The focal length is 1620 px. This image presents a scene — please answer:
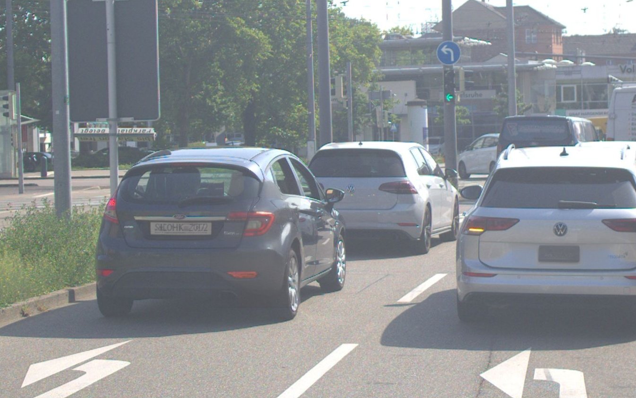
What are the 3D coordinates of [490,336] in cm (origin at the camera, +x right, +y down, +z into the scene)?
(134, 106, 1263)

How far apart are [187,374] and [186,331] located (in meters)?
2.33

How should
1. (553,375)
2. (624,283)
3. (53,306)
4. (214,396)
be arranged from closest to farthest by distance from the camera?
(214,396), (553,375), (624,283), (53,306)

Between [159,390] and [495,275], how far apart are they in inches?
131

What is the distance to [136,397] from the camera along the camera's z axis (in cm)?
968

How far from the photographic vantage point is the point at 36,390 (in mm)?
9934

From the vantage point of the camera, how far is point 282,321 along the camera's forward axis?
13190mm

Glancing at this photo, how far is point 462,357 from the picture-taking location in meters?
11.4

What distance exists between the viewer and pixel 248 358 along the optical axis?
11.4 m

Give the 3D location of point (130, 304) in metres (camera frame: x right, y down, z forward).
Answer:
(-1.58, 0.88, 13.70)

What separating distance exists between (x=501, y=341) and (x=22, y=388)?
395 cm

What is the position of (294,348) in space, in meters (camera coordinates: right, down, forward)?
(-0.17, 1.08, 11.90)

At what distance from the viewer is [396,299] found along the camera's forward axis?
1536cm

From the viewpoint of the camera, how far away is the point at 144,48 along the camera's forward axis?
69.2 feet

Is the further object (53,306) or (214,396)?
(53,306)

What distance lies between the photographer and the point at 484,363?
36.8 feet

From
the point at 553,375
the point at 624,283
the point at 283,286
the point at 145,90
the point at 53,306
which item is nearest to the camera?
the point at 553,375

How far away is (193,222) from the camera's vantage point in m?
13.0

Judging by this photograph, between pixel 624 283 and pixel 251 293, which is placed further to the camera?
pixel 251 293

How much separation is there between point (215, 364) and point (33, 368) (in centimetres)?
124

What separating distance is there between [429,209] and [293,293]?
7272 millimetres

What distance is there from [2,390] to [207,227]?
11.2ft

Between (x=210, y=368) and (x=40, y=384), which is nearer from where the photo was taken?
(x=40, y=384)
